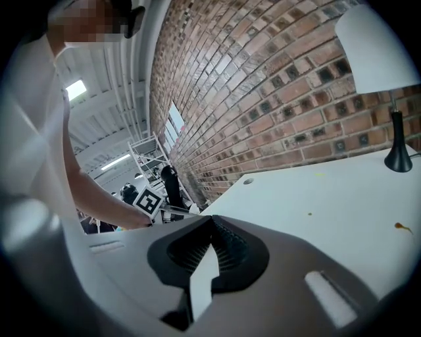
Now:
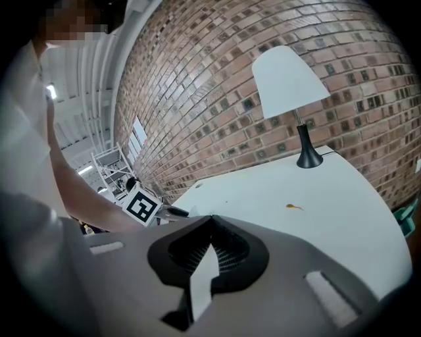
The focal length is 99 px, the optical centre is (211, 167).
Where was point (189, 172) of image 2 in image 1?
[233, 164]
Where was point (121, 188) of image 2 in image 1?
[156, 176]
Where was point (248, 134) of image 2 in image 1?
[326, 116]
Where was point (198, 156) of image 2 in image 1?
[249, 144]
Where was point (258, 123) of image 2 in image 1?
[339, 102]
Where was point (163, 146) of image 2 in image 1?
[203, 132]
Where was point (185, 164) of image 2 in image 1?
[229, 153]
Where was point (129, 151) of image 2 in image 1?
[165, 139]
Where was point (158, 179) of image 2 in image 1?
[195, 169]
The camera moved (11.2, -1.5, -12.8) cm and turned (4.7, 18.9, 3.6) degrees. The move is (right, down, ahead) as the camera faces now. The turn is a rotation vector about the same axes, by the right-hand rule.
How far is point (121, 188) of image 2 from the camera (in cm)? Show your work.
In image 1: (156, 176)
Lens distortion: too large to triangulate
Estimated depth ≈ 166.2 cm
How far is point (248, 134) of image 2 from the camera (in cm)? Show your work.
In image 1: (326, 116)
Lens distortion: too large to triangulate
Estimated depth ≈ 44.8 cm
